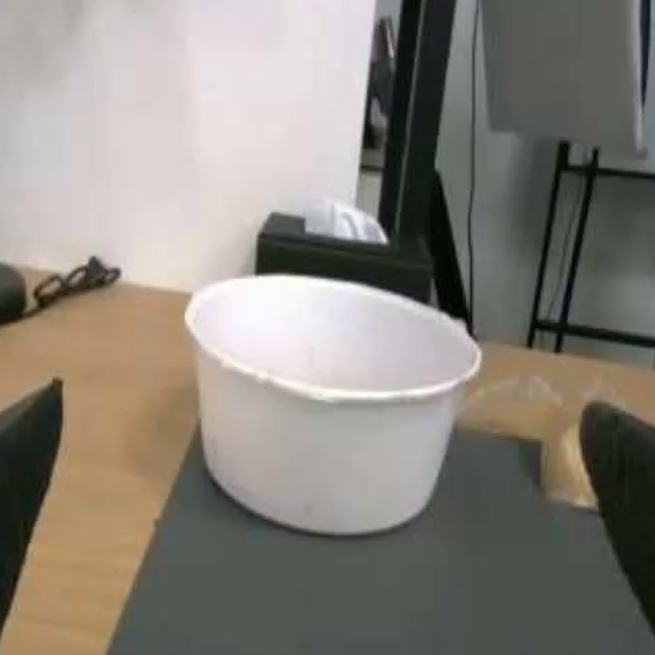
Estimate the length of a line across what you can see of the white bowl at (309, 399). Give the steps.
True size ≈ 18.1 cm
Edge pixels: (195, 362), (445, 445)
Size in the image = √((445 - 195)² + (445 - 362)²) = 263 px
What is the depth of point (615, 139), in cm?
171.1
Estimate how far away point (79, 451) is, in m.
0.55
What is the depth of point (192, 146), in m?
0.86
